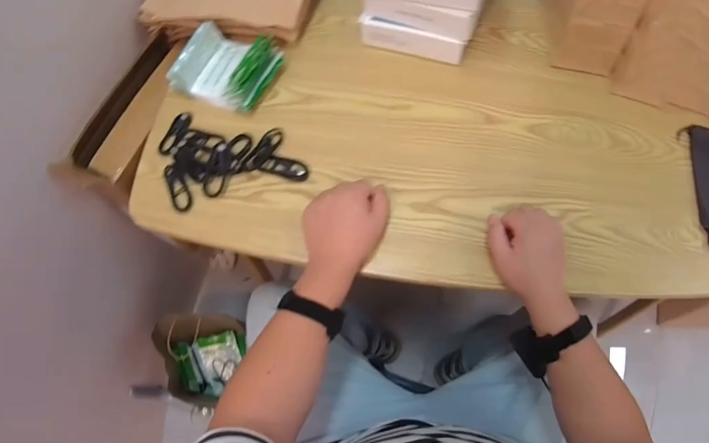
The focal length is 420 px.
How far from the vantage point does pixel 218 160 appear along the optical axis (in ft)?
1.852

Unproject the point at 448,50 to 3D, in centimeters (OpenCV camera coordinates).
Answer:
(15.3, -27.6, 62.0)

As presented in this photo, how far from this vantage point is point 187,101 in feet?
2.061

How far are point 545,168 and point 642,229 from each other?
18.4cm

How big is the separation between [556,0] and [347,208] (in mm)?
529

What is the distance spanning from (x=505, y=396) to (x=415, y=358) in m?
0.643

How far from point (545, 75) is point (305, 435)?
27.67 inches

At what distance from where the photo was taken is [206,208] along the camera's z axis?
566mm

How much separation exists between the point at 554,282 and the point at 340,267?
256mm

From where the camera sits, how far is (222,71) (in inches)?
25.06

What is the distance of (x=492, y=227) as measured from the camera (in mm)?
499

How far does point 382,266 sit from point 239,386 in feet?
0.766

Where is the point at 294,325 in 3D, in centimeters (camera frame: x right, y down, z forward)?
(-6.4, 11.4, 43.7)

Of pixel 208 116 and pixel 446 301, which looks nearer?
pixel 208 116

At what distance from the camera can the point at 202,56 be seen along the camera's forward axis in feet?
2.057

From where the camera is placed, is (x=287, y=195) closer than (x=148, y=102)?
Yes

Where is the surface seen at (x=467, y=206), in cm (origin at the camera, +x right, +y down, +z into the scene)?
(15.3, -1.8, 54.9)

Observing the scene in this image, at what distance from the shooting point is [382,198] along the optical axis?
524mm

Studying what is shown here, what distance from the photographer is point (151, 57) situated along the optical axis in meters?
0.773

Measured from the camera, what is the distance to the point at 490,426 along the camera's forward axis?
0.543 m

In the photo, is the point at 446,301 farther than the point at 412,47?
Yes
